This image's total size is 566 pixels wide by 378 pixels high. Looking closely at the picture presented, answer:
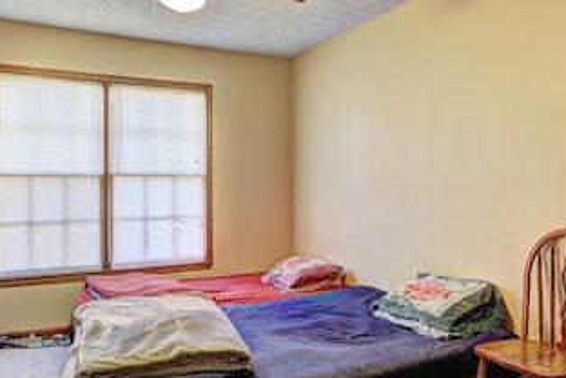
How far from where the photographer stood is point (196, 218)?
16.5ft

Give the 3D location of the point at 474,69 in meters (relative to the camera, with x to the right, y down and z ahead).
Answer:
(1.17, -0.72, 3.04)

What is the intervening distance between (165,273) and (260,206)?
1.08 m

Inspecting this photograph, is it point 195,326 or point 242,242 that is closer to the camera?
point 195,326

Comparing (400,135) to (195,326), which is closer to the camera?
(195,326)

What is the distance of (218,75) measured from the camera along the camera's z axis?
5036mm

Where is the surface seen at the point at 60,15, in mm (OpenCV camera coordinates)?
(-1630, -1299, 4134)

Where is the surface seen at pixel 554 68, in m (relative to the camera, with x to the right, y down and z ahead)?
(1.40, -0.62, 2.53)

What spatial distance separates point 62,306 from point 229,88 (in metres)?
2.37

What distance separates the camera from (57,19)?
4230mm

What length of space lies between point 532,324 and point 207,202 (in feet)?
10.5

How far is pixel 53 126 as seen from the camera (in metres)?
4.54

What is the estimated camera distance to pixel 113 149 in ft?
15.5

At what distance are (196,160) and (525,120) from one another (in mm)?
3134

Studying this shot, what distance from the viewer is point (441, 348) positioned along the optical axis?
2.57 metres

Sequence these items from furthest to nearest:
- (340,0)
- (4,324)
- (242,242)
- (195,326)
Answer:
1. (242,242)
2. (4,324)
3. (340,0)
4. (195,326)

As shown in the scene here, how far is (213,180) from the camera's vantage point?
16.6 ft

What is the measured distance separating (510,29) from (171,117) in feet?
10.3

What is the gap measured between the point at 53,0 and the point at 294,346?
9.46 feet

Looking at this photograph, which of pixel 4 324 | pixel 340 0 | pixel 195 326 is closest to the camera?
pixel 195 326

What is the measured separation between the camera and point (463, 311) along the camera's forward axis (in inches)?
108

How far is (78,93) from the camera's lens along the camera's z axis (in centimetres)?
459

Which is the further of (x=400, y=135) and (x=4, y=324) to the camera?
(x=4, y=324)
